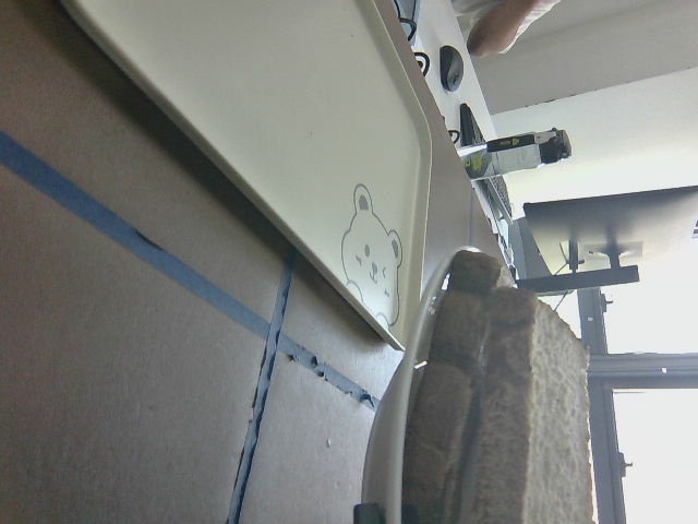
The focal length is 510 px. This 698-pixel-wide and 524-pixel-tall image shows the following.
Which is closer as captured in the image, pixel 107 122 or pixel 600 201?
pixel 107 122

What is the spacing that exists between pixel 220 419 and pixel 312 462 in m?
0.085

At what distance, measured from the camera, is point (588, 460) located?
7.40 inches

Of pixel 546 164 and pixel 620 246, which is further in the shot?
pixel 620 246

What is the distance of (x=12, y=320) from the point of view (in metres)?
0.155

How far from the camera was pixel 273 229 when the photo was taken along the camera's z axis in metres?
0.282

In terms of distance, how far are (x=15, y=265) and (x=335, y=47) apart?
0.285 meters

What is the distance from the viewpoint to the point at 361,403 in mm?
356

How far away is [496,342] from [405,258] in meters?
0.284

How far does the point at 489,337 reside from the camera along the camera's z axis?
179 millimetres

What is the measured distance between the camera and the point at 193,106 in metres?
0.234

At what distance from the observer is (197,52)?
24.1 cm

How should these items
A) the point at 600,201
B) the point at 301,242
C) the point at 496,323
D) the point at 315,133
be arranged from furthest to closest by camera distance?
1. the point at 600,201
2. the point at 315,133
3. the point at 301,242
4. the point at 496,323

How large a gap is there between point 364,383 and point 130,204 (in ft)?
0.725

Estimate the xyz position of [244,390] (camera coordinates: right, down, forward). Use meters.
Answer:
(-0.051, 0.061, 0.248)

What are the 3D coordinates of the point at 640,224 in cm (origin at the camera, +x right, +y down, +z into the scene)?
(60.9, -8.5, 106.0)

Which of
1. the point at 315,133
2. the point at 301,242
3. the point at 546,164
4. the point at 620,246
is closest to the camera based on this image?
the point at 301,242

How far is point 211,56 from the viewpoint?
0.249 meters

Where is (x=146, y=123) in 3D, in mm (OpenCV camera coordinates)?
(-83, -58, 208)

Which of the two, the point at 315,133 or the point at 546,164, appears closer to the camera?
the point at 315,133

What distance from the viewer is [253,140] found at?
0.897ft

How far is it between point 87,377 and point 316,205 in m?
0.183

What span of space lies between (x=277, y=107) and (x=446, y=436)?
8.39 inches
